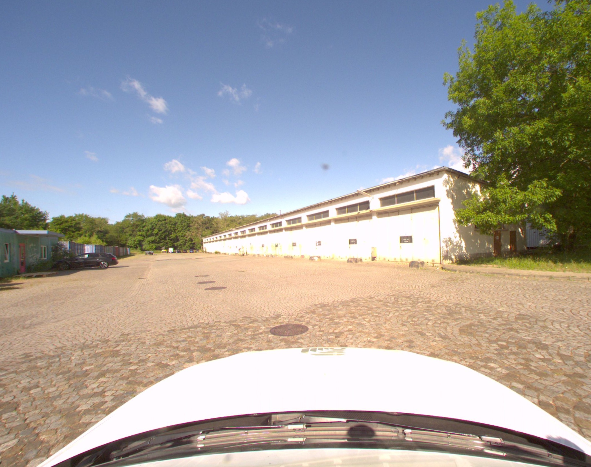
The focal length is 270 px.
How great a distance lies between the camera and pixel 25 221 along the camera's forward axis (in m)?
72.1

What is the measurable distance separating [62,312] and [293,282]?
7.13m

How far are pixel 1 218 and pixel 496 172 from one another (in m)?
87.0

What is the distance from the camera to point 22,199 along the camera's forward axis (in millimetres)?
75655

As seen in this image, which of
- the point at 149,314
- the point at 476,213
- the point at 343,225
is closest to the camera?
the point at 149,314

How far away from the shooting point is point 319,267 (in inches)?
717

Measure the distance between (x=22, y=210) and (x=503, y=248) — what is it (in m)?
98.9

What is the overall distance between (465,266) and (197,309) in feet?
42.3

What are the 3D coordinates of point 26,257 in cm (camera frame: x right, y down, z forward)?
(-1906, 175, 2138)

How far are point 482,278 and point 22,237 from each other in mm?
28608

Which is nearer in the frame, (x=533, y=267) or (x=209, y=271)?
(x=533, y=267)

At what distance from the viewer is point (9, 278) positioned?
56.5 ft

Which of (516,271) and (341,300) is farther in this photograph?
(516,271)

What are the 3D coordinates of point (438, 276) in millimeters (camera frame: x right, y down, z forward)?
(6309, 1835, 11361)

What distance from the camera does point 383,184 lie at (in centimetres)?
1958

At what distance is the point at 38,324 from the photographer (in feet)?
21.5

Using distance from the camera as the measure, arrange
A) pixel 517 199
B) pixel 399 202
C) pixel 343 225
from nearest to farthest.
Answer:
pixel 517 199 → pixel 399 202 → pixel 343 225

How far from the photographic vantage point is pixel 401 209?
61.1 feet

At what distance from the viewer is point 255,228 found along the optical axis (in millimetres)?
48385

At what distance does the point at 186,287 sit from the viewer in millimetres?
11707

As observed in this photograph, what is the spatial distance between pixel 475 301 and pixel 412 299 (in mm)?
1505

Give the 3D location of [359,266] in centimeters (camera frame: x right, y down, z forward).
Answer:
(415, 207, 1713)

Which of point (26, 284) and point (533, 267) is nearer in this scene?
point (533, 267)
